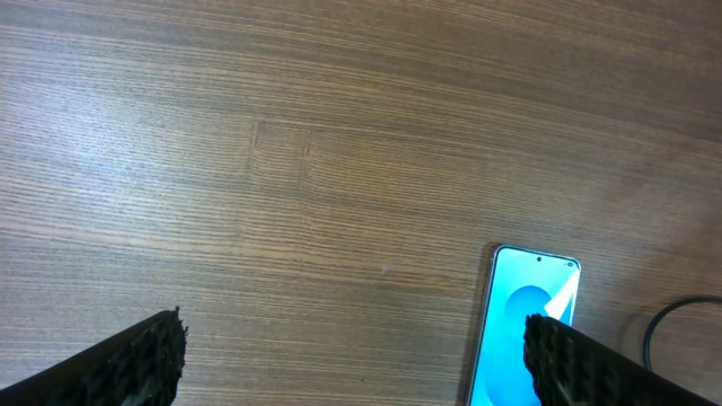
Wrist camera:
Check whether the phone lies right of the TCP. yes
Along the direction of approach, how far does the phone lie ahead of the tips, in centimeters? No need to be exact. about 15 cm
